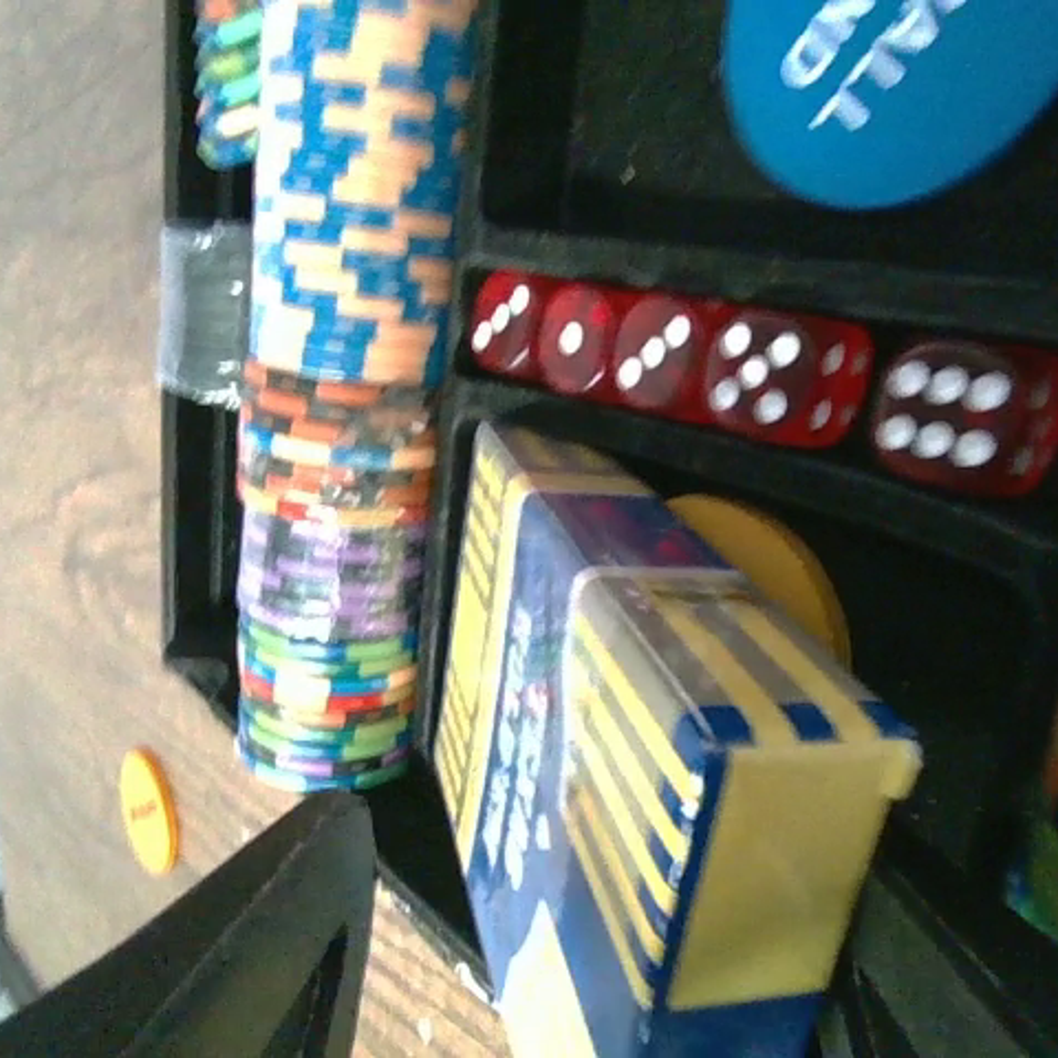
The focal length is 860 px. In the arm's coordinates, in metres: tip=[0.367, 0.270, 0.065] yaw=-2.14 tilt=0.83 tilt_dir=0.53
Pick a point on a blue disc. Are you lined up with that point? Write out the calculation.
Blue disc: pixel (867, 104)
Where the gripper would land, going straight down: (585, 839)
Offset right in the image ≈ 0.012 m
Offset up in the image ≈ 0.086 m
Image right, in the arm's axes = (cos(yaw), sin(yaw)) = (cos(-2.14), sin(-2.14)) = (-0.539, -0.842)
Image up, in the arm's axes = (-sin(yaw), cos(yaw)) = (0.842, -0.539)
Move = offset right × image right + offset up × image up = 0.012 × (-0.539, -0.842) + 0.086 × (0.842, -0.539) = (0.066, -0.056) m
Target = tip + move = (0.367, 0.270) + (0.066, -0.056) = (0.433, 0.214) m
Distance to move = √(0.066² + (-0.056)²) = 0.087 m
Lined up (within 0.02 m)? 0.087 ≥ 0.02, so no
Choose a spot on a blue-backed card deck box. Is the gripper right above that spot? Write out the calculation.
Blue-backed card deck box: pixel (671, 781)
Where the gripper would land, going straight down: (585, 839)
Offset right in the image ≈ 0.021 m
Offset up in the image ≈ 0.016 m
Image right, in the arm's axes = (cos(yaw), sin(yaw)) = (cos(-2.14), sin(-2.14)) = (-0.539, -0.842)
Image up, in the arm's axes = (-sin(yaw), cos(yaw)) = (0.842, -0.539)
Move = offset right × image right + offset up × image up = 0.021 × (-0.539, -0.842) + 0.016 × (0.842, -0.539) = (0.002, -0.026) m
Target = tip + move = (0.367, 0.270) + (0.002, -0.026) = (0.369, 0.244) m
Distance to move = √(0.002² + (-0.026)²) = 0.026 m
Lined up (within 0.02 m)? 0.026 ≥ 0.02, so no
